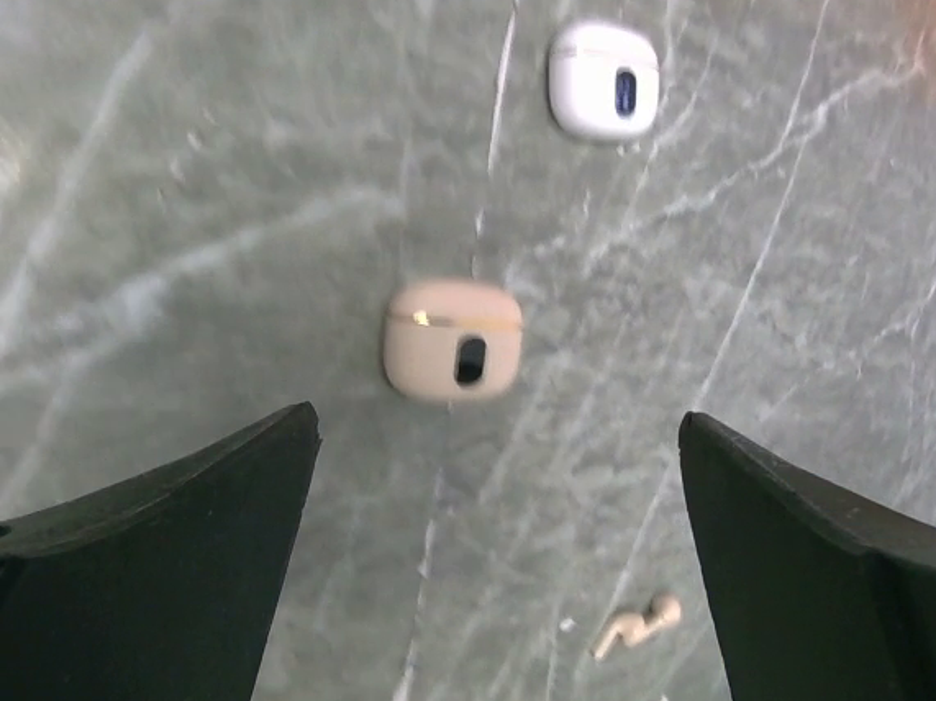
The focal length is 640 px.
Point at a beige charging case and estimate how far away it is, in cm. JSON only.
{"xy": [453, 330], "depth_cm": 22.5}
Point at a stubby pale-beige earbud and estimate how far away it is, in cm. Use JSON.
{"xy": [631, 628], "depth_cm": 32.6}
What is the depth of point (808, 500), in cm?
9.2
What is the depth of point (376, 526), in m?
0.243
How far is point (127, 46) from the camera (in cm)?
17.8
